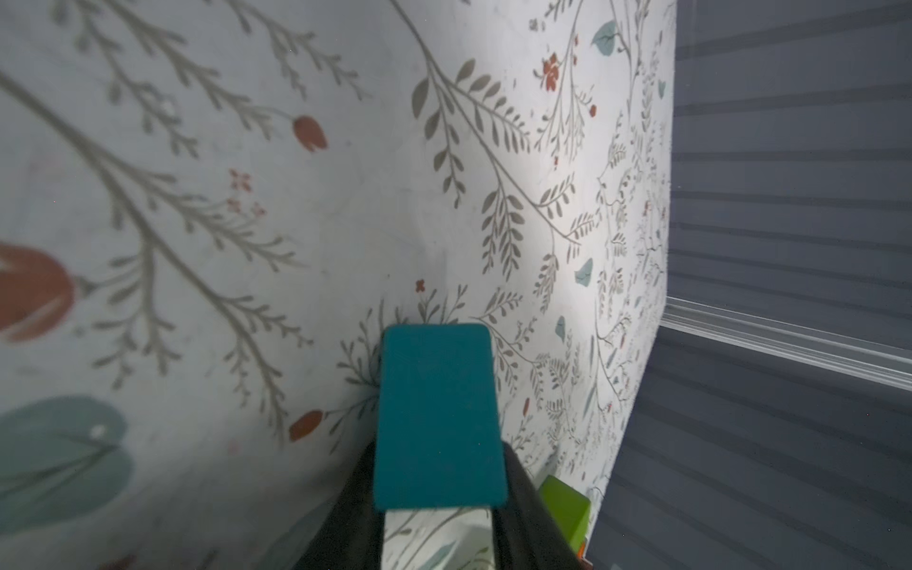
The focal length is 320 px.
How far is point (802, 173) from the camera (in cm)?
33.7
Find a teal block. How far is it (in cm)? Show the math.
Location: (438, 461)
Endpoints: (379, 418), (497, 413)
Size in pixels = √((497 - 379)² + (418 - 413)²) = 118 px
Real size ≈ 2.9 cm
Depth = focal length · real size / size in pixels = 320 · 2.9 / 118 = 7.9 cm
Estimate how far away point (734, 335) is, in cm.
53.2
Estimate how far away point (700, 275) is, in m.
0.53
